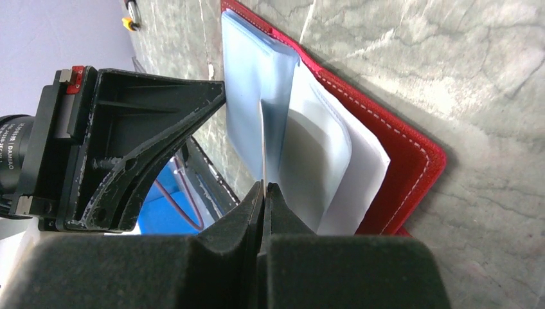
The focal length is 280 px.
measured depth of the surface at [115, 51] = 26.2 inches
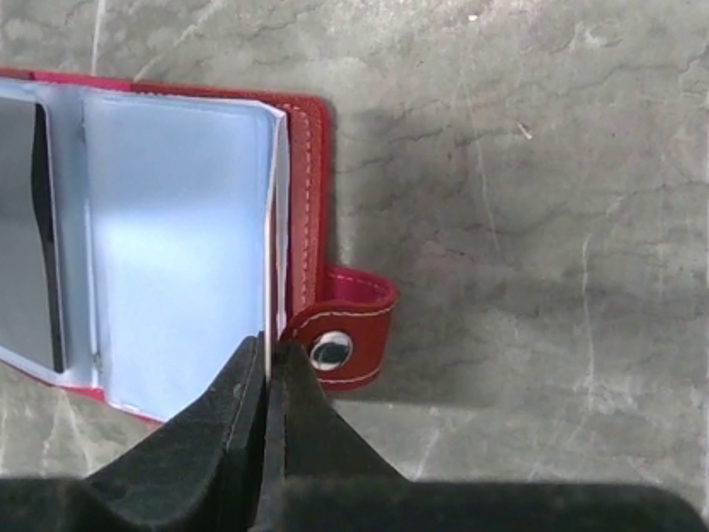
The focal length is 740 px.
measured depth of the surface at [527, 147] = 6.0 inches
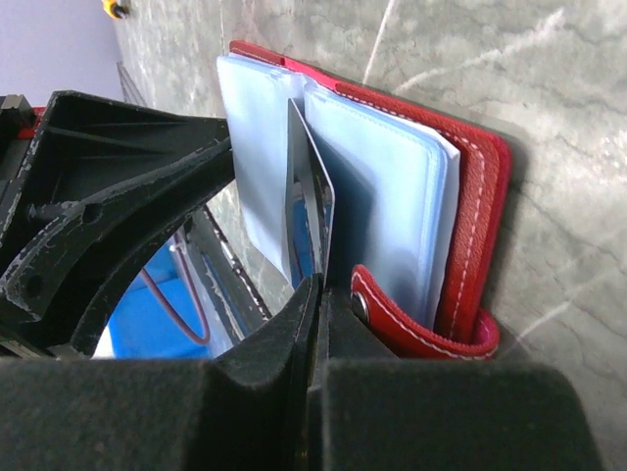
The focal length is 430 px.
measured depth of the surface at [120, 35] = 23.2 inches
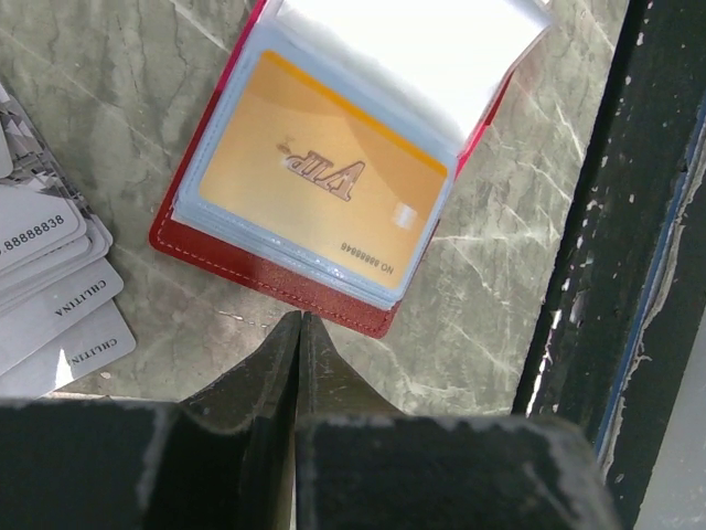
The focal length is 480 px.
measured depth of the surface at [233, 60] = 6.3 inches
